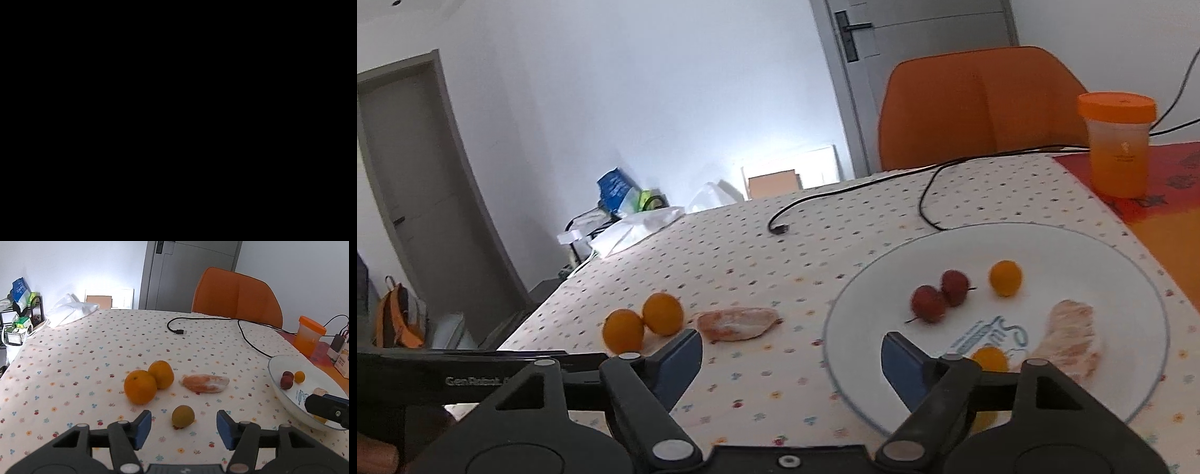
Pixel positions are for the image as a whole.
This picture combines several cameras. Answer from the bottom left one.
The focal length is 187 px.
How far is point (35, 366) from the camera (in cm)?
23.5
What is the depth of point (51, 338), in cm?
30.9
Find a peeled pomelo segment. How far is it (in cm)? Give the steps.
Position in the image: (203, 383)
Endpoints: (181, 384), (228, 384)
Span in the image = 228 - 181 = 47 px
Physical span: about 7.2 cm
Distance = focal length * physical span / span in the image = 187 * 7.2 / 47 = 28.6 cm
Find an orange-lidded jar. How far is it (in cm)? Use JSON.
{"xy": [310, 335], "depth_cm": 47.6}
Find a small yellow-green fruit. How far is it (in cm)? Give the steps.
Position in the image: (183, 415)
Endpoints: (171, 420), (194, 412)
Span in the image = sqrt((194 - 171)^2 + (420 - 412)^2) = 24 px
Physical span: about 2.7 cm
Distance = focal length * physical span / span in the image = 187 * 2.7 / 24 = 21.0 cm
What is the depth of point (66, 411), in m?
0.190
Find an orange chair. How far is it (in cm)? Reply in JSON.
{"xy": [237, 298], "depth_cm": 80.7}
